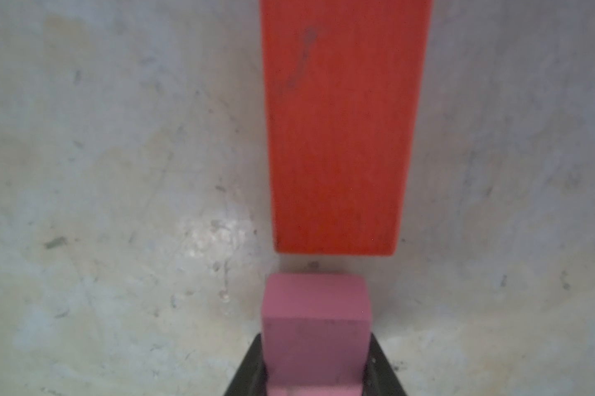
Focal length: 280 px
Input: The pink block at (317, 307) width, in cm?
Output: 2.7 centimetres
